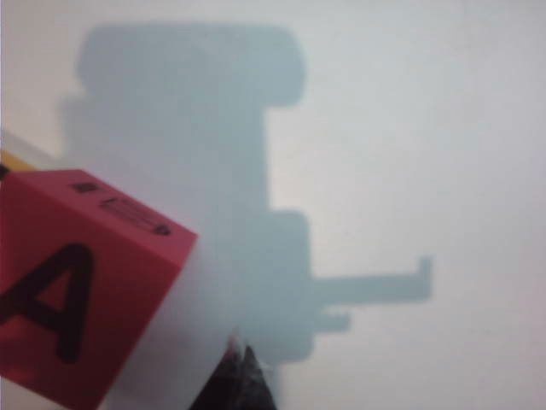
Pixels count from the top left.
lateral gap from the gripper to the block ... 4.1 cm left.
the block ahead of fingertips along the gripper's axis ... 1.8 cm.
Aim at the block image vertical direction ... Up.
